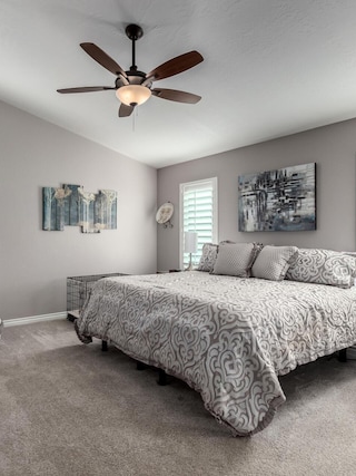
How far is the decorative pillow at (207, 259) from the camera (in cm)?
435.9
